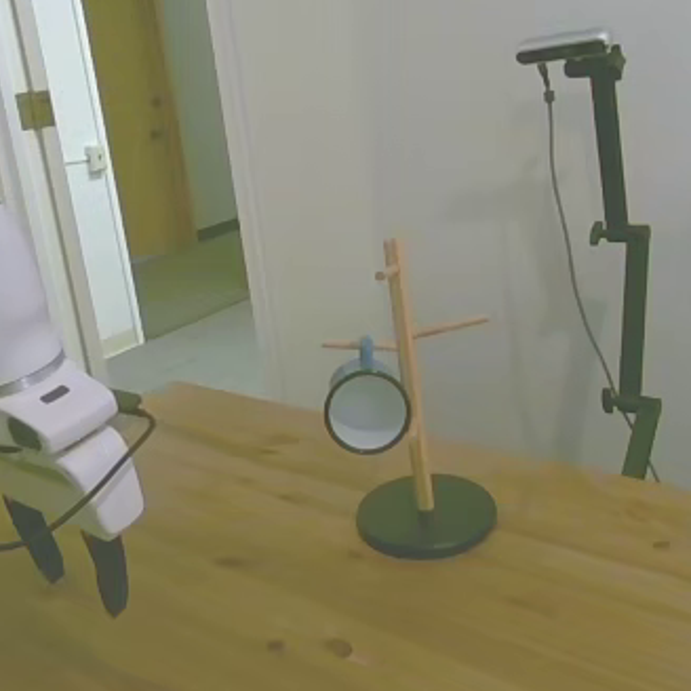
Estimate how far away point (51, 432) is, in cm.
57.4
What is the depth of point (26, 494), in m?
0.663
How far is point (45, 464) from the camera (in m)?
0.627
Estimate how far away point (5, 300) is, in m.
0.583
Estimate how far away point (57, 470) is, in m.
0.618
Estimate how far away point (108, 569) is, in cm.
65.6
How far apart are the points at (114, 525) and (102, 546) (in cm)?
5.6
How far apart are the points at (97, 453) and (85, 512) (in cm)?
5.0
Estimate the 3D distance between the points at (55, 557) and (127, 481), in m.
0.179
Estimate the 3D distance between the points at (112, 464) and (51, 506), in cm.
8.2
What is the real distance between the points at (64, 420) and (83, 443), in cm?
2.5
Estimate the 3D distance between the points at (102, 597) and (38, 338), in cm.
22.0
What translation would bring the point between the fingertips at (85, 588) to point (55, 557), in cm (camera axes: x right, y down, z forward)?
-3.2, -2.0, 2.3
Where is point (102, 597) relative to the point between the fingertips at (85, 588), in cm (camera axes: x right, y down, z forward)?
2.5, -0.9, -4.3
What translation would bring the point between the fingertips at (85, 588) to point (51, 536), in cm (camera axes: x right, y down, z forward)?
-3.4, -4.0, 1.8
